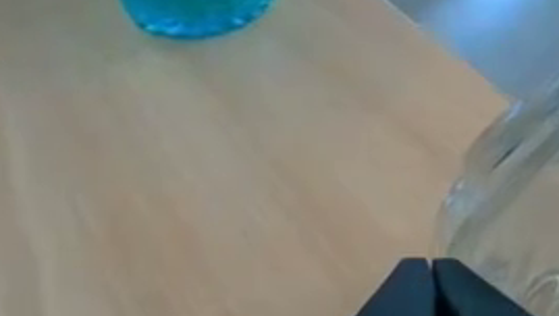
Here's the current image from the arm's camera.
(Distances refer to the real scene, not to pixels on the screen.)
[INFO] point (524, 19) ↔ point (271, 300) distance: 187 cm.
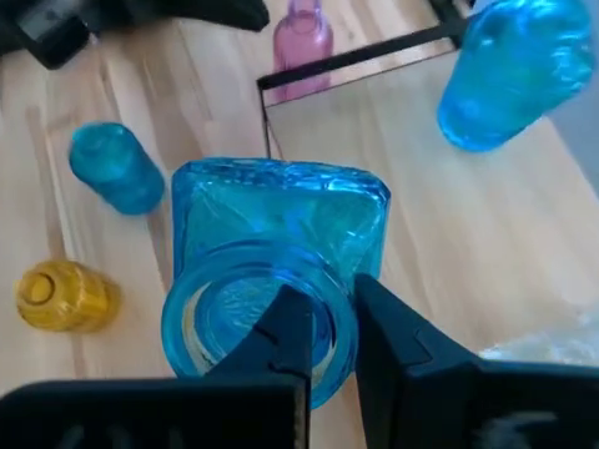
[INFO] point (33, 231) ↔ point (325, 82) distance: 34 cm.
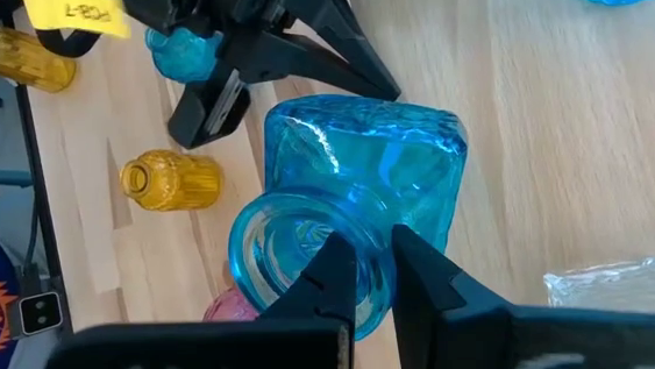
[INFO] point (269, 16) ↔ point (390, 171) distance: 12 cm.
